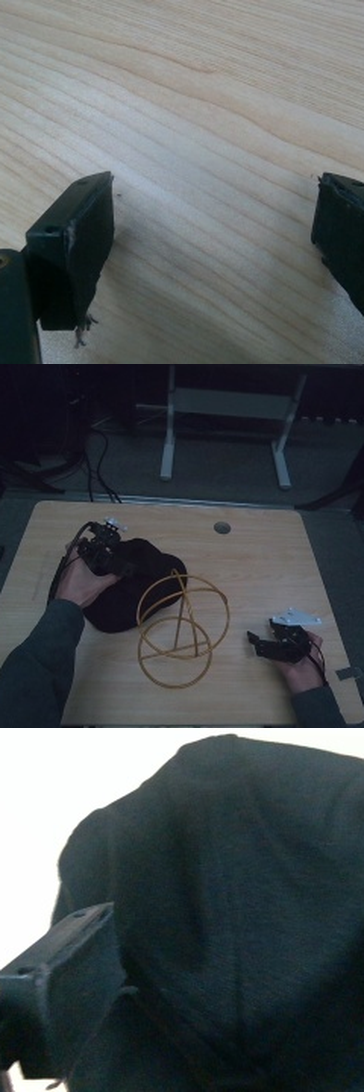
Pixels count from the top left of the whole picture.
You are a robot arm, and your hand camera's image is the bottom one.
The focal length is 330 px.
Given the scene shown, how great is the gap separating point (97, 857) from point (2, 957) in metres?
0.12

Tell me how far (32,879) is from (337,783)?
19.5cm

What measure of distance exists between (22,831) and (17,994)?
206 millimetres

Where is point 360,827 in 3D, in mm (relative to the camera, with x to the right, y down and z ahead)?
(72, -34, 124)

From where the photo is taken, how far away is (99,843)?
0.14 metres

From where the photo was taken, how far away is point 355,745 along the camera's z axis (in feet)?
0.75

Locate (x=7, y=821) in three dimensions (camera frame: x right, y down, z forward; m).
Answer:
(-0.120, -0.062, 0.247)

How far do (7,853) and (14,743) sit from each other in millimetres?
89

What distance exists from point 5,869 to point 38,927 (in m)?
0.05

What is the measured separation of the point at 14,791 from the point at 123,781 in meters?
0.08

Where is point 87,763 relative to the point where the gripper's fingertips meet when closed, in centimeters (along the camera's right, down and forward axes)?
(-9.4, -11.5, 14.1)

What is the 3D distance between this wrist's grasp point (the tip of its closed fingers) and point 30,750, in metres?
0.24

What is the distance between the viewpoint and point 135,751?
0.819 ft

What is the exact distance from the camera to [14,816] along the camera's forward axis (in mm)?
247

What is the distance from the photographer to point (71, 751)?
0.26 m

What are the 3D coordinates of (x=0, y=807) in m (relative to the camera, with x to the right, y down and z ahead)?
(-0.125, -0.072, 0.250)

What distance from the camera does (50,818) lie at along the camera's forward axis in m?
0.24

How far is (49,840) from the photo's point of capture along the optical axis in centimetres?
23.9

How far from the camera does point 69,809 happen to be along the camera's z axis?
243mm

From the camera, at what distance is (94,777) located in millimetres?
248
